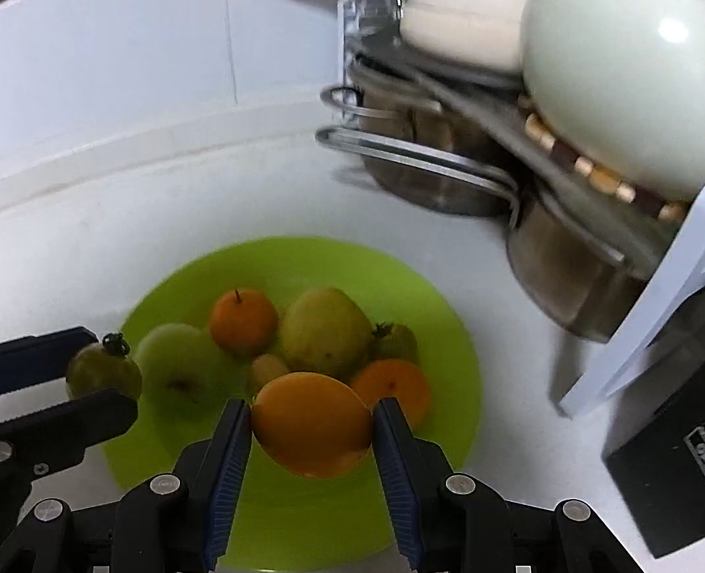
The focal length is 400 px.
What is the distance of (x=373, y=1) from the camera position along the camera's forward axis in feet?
1.150

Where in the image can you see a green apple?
(175, 367)

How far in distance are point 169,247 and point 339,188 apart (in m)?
0.168

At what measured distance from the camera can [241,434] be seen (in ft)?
0.334

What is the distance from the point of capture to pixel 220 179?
388 millimetres

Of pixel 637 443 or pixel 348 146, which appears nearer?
pixel 637 443

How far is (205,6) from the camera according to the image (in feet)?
1.074

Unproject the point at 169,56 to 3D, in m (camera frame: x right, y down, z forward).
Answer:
(-0.191, -0.252, 0.353)

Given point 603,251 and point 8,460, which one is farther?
point 603,251

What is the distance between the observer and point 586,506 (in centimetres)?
6.6

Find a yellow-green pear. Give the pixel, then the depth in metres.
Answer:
(326,334), 0.205 metres

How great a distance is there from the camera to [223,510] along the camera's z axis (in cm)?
7.7

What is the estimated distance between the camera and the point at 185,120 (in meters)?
0.400

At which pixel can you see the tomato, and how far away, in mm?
(103, 370), 114 mm

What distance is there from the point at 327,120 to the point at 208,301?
0.301 metres

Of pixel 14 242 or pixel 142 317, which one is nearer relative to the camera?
pixel 142 317

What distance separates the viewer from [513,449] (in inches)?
8.19

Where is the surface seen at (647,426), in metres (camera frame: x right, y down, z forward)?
(0.165, 0.074, 0.169)

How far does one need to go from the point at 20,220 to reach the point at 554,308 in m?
0.539

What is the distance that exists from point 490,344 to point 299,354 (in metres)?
0.132
